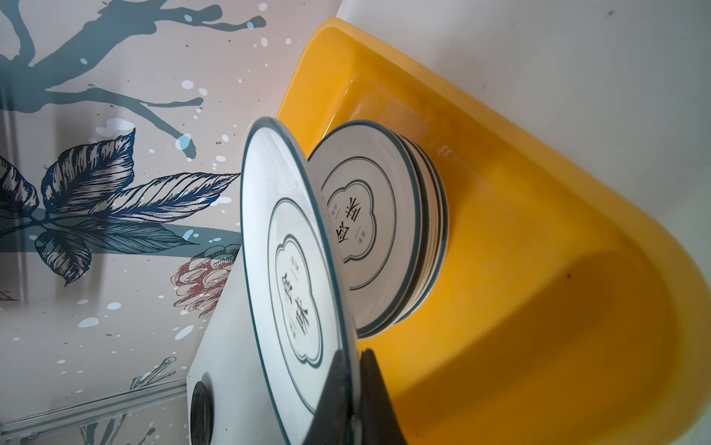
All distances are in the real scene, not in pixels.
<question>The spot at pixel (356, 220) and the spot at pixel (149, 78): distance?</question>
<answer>357 millimetres</answer>
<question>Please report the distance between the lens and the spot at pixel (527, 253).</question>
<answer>164 millimetres</answer>
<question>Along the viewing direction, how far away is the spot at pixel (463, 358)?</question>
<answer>187 millimetres</answer>
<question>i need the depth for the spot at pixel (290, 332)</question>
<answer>167 millimetres</answer>
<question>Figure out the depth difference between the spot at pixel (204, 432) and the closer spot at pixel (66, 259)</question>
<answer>152 millimetres</answer>
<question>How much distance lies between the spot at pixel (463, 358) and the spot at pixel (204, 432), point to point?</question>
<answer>711 millimetres</answer>
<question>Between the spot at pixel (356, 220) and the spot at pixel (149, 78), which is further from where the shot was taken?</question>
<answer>the spot at pixel (149, 78)</answer>
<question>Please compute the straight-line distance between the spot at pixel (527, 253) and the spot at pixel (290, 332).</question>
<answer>164 millimetres</answer>
